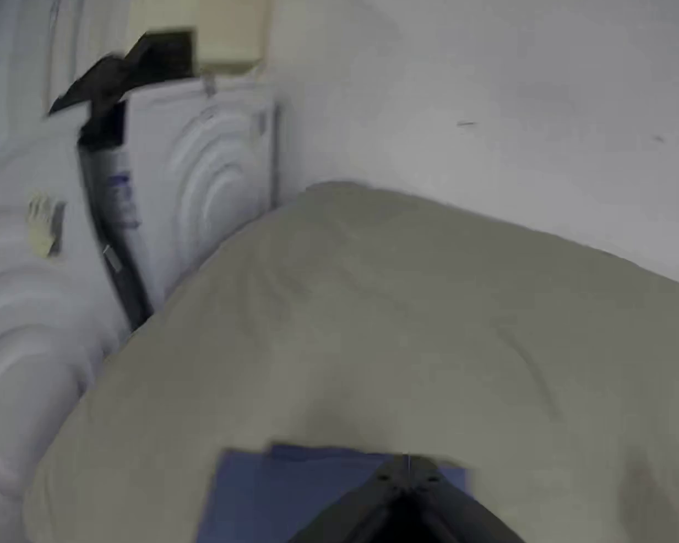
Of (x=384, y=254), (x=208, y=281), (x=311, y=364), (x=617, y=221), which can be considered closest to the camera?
(x=311, y=364)

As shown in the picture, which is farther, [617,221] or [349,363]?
[617,221]

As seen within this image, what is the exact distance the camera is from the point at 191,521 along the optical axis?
213mm

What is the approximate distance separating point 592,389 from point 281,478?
0.448m

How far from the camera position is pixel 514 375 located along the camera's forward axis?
0.362m

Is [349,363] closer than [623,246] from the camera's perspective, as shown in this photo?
Yes

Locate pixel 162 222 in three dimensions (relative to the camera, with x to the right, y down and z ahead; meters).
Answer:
(-0.384, -0.118, 0.618)

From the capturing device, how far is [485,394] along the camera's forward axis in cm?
33.8

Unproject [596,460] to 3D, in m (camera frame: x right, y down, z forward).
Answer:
(0.308, 0.225, 0.238)

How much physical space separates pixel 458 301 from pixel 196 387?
1.380 ft

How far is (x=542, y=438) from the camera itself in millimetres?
277

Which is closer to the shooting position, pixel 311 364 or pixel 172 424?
pixel 172 424

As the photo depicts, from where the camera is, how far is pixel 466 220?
0.864 metres

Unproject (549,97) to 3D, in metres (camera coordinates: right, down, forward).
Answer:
(0.581, -0.567, 0.716)

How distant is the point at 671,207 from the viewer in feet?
2.202

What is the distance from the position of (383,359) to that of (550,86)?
93.4 centimetres

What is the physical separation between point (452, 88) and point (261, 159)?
0.616 metres

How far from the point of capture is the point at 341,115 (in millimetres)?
961

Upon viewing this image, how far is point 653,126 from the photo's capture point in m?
0.593

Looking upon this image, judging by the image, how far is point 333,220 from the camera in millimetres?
760

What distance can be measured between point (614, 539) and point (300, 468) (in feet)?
1.191

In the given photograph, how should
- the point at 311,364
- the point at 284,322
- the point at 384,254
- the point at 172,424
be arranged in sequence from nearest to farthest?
the point at 172,424 < the point at 311,364 < the point at 284,322 < the point at 384,254

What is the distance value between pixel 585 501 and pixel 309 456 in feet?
1.041
